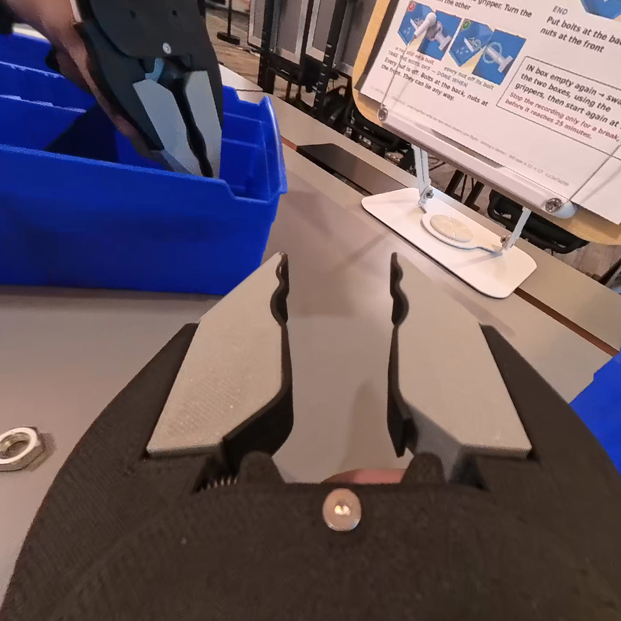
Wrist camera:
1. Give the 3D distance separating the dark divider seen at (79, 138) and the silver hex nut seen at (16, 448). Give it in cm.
about 21.0cm
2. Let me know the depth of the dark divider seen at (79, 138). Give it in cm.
about 24.9cm
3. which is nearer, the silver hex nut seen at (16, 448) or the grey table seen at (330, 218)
the silver hex nut
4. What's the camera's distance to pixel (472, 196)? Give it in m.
about 2.286m
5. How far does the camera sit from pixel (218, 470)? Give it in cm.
about 6.8cm
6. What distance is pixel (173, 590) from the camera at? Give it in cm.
about 4.7cm
